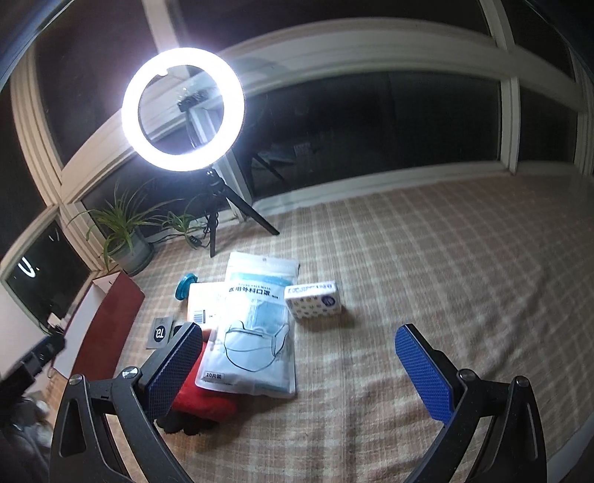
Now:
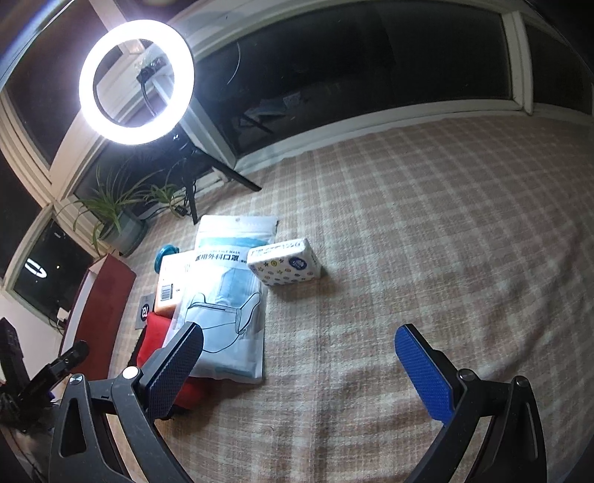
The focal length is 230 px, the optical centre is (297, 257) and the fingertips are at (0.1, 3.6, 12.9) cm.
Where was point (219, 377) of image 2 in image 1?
[256, 393]
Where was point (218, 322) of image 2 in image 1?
[256, 346]
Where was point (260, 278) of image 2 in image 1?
[292, 311]
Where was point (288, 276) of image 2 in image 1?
[317, 311]
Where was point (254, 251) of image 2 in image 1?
[291, 289]
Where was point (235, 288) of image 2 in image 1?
[269, 319]
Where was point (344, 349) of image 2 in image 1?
[364, 367]
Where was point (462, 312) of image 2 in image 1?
[451, 338]
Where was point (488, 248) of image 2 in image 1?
[470, 291]
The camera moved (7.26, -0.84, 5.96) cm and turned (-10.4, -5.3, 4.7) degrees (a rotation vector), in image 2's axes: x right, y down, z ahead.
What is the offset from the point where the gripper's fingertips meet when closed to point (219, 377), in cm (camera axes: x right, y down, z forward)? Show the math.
Same point in image 1: (256, 393)
Lens distortion: too large to triangulate
Depth ≈ 22.2 cm
Right of the camera ≈ -8.8 cm
Down from the camera ≈ 13.5 cm
From the fingertips = (right, down, depth) - fingertips = (-8.8, 13.5, 22.2) - (0.1, 3.6, 12.9) = (-8.9, 9.9, 9.3) cm
Between the fingers? no
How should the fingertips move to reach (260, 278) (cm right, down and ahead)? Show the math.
Same point in image 1: (292, 311)
Lens distortion: small
Without the rotation = (292, 311) rotated by (10.4, 5.3, -4.7) degrees = (316, 268)
Disparity in x = 316 - 260 = 56 px
Pixels from centre = 316 - 297 = 19 px
Depth = (focal length * move right - pixels from centre * move ahead) / disparity = (230 * 7.26 - 19 * 5.96) / 56 = (1669.8 - 113.24) / 56 = 1556.56 / 56 = 27.8 cm
Right of the camera = (x - centre x) * depth / focal length = (260 - 297) * 27.8 / 230 = -4.5 cm
Down from the camera = (y - centre y) * depth / focal length = (278 - 257) * 27.8 / 230 = 2.5 cm
From the fingertips = (right, down, depth) - fingertips = (-4.5, 2.5, 27.8) - (0.1, 3.6, 12.9) = (-4.6, -1.1, 14.9) cm
Between the fingers? no
